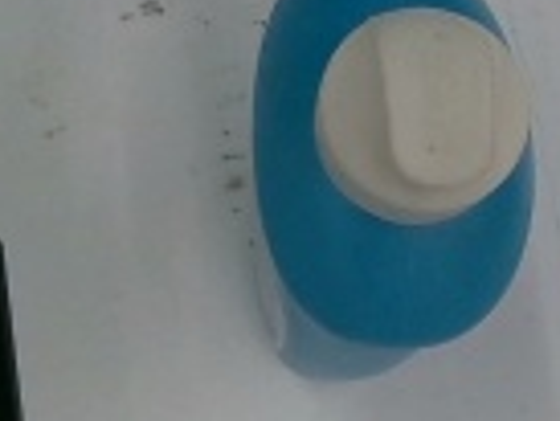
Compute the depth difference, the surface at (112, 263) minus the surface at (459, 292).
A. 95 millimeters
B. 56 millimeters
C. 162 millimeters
C
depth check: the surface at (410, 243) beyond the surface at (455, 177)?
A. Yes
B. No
A
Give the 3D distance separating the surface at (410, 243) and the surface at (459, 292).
15 millimeters
